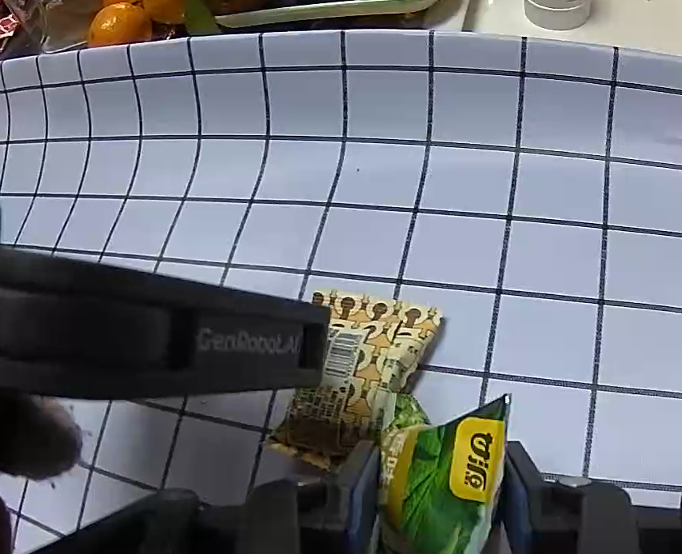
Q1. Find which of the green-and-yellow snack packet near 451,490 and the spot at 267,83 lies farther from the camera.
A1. Of the green-and-yellow snack packet near 451,490 and the spot at 267,83, the one farther from the camera is the spot at 267,83.

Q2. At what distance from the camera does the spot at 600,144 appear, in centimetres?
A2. The camera is separated from the spot at 600,144 by 24.9 centimetres.

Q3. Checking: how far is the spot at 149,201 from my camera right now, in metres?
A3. Looking through the camera, the spot at 149,201 is about 0.316 metres away.

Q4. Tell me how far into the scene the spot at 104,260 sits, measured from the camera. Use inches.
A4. From where the picture was taken, the spot at 104,260 is about 12.1 inches away.

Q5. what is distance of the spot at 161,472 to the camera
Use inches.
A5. Looking through the camera, the spot at 161,472 is about 9.4 inches away.

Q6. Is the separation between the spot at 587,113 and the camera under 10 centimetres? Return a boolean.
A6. False

